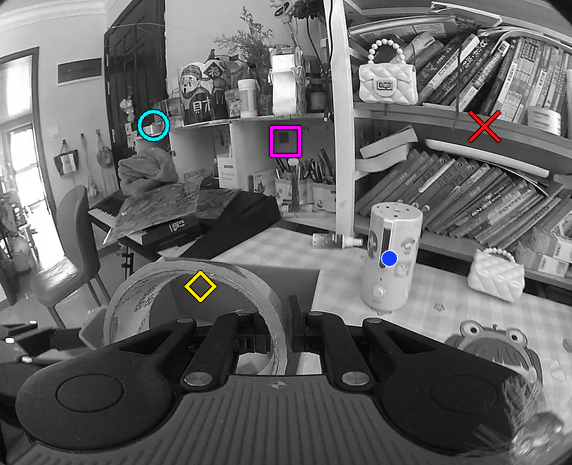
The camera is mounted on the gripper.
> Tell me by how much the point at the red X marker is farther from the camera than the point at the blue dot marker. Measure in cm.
5.9 cm
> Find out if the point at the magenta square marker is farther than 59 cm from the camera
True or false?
true
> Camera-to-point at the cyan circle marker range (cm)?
113.3 cm
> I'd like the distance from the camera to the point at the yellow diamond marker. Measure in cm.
38.4 cm
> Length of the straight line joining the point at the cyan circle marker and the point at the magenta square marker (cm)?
67.9 cm
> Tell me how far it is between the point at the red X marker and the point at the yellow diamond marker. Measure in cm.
66.7 cm
